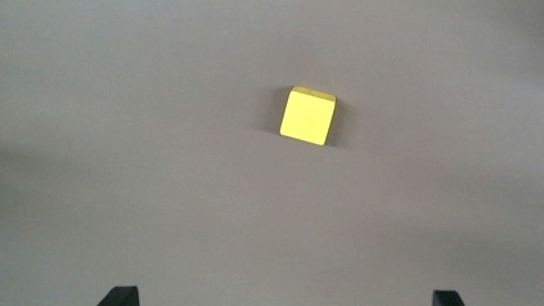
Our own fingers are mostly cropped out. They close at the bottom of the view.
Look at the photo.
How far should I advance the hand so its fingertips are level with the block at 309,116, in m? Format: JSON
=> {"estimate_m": 0.375}
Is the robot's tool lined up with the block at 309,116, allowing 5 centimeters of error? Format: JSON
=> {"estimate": true}
